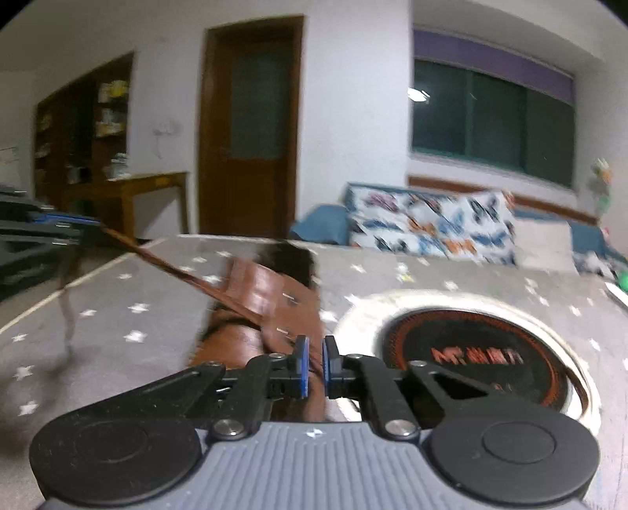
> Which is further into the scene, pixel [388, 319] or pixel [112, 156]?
pixel [112, 156]
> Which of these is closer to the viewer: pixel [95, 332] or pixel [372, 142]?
pixel [95, 332]
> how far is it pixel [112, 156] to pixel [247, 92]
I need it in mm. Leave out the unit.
1694
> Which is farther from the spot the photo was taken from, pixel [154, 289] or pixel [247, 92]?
pixel [247, 92]
